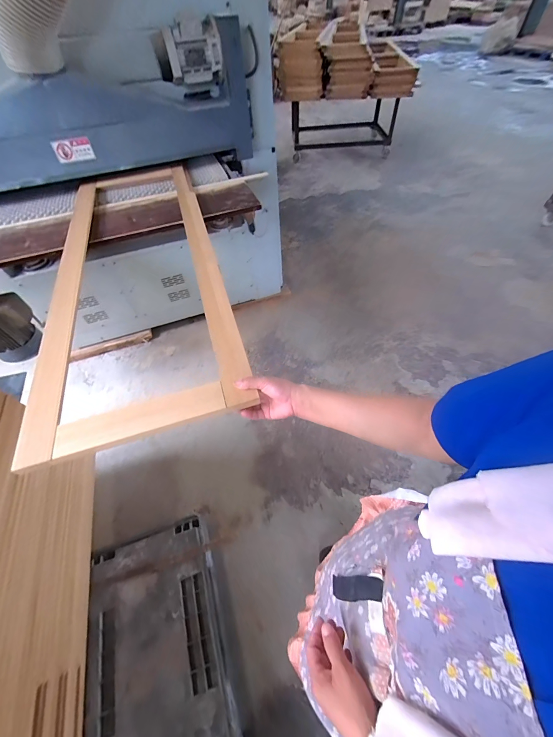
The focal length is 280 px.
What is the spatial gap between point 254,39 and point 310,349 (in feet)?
4.42

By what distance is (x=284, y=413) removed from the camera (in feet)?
1.62

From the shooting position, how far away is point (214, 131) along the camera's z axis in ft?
3.63

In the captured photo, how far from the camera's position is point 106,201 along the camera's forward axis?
40.89 inches

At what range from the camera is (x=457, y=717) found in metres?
0.17

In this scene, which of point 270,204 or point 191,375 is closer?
point 270,204

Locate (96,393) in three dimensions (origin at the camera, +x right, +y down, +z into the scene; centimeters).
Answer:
(-105.6, 14.9, 168.1)

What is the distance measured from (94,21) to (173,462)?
1.56 metres

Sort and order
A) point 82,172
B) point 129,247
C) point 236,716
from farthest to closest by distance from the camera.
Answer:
point 129,247 → point 82,172 → point 236,716

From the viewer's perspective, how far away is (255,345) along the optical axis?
193.5 cm

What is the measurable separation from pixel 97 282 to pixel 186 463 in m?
1.06

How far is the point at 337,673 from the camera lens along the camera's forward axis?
33.9 cm

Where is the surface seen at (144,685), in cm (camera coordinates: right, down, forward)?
(-38.7, 93.7, 83.1)

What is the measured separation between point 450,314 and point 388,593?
2.16 meters

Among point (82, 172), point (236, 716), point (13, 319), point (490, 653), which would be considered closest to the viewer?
point (490, 653)

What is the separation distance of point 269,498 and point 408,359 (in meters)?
1.13

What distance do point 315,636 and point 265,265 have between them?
5.797 ft

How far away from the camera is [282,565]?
111.1 centimetres

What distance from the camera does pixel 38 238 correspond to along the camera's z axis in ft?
2.88

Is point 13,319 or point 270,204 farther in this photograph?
point 270,204

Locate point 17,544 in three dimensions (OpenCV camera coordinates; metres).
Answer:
(-0.740, 0.503, 0.817)

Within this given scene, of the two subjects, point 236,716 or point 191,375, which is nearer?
point 236,716

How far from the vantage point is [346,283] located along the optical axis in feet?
7.11
